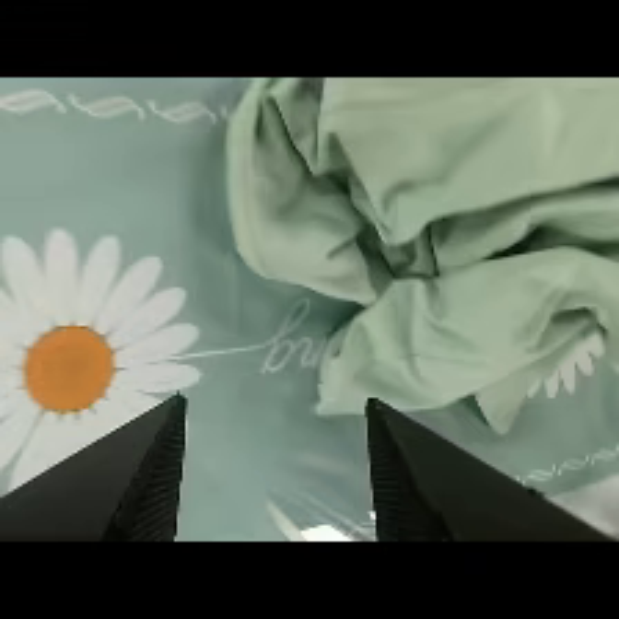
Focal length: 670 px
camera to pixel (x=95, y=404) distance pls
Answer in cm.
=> 29.4
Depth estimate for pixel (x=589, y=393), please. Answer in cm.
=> 46.7
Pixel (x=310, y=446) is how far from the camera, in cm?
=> 35.3
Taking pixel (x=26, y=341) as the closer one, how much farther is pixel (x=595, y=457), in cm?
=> 19.5
